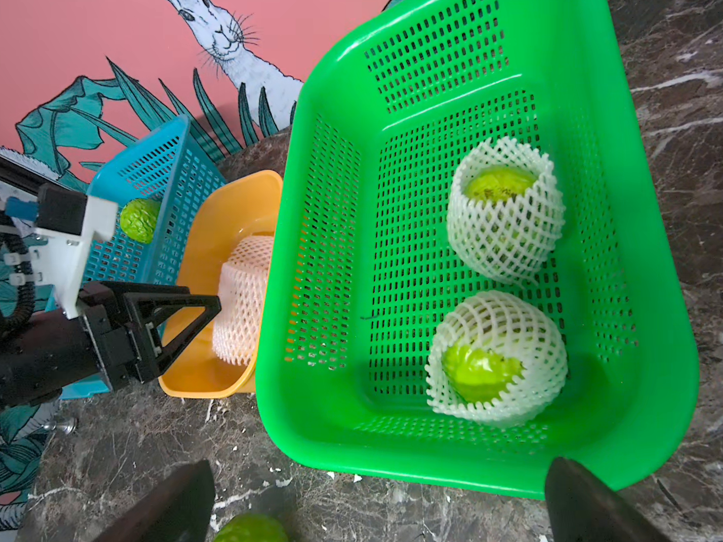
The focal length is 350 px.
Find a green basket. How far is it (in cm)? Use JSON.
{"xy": [492, 57], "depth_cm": 33.9}
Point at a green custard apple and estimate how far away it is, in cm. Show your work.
Position in the image: (478, 371)
Edges: (442, 368), (510, 383)
Apparent size = √((510 − 442)² + (383 − 368)²) = 70 px
Actual size ≈ 3.8 cm
Distance from the camera = focal length × actual size / apparent size = 350 × 3.8 / 70 = 19.0 cm
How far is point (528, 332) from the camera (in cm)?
20.2
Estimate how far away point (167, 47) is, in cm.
46.4
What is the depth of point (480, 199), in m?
0.24
